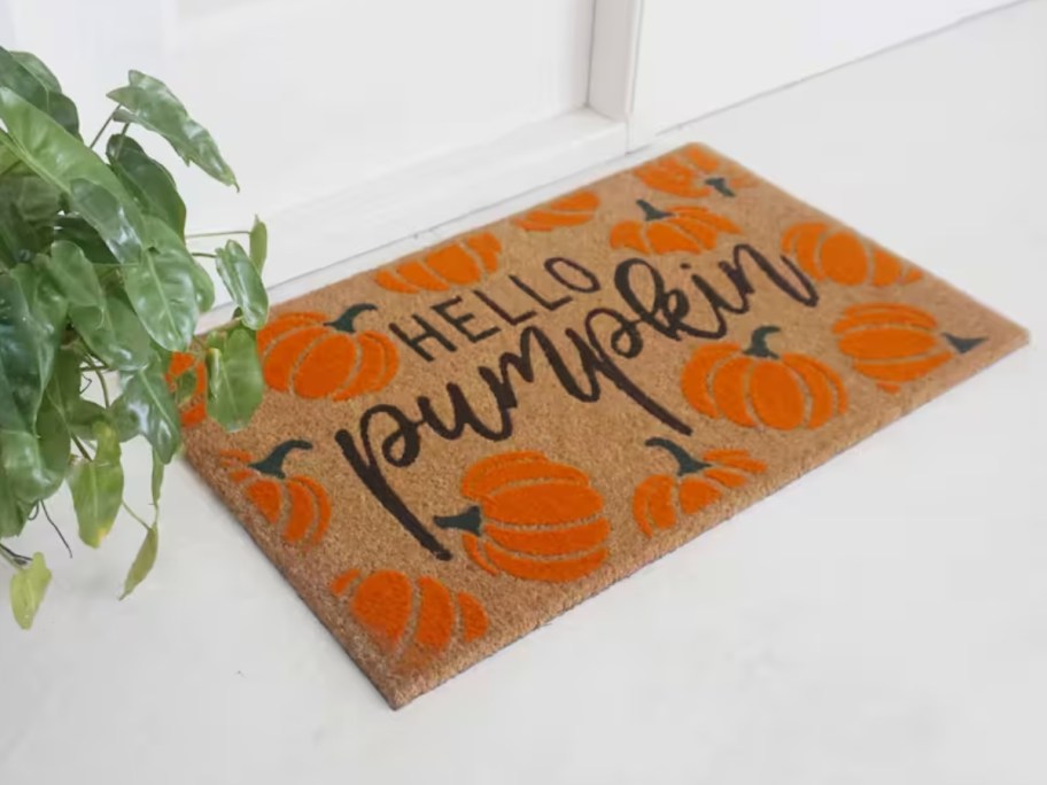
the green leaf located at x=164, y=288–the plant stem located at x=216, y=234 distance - 0.32 m
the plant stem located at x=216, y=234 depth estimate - 1.76 m
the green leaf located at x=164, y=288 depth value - 1.45 m
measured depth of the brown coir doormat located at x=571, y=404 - 1.93 m
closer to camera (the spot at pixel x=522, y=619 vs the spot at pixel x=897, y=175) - The spot at pixel x=522, y=619
